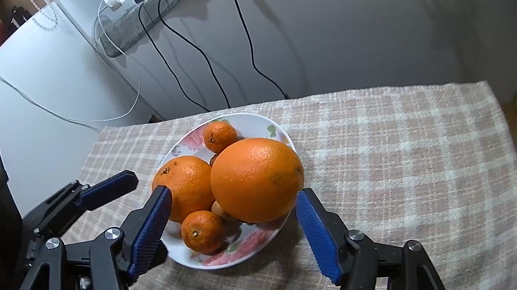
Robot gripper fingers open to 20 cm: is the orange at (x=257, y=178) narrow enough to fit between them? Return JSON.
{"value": true}
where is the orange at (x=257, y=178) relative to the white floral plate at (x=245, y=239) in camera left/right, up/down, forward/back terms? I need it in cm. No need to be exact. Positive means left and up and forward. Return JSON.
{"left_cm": 0, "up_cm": 6, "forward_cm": -4}
